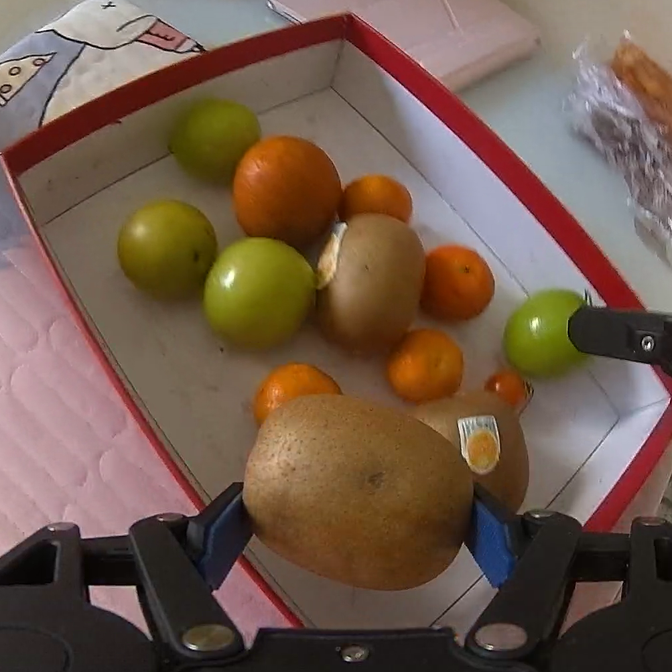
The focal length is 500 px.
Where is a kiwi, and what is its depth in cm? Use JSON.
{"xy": [359, 494], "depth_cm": 11.3}
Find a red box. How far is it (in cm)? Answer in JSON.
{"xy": [520, 172], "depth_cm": 23.8}
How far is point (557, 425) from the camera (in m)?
0.267
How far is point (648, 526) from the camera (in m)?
0.085
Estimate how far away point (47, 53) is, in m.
0.252
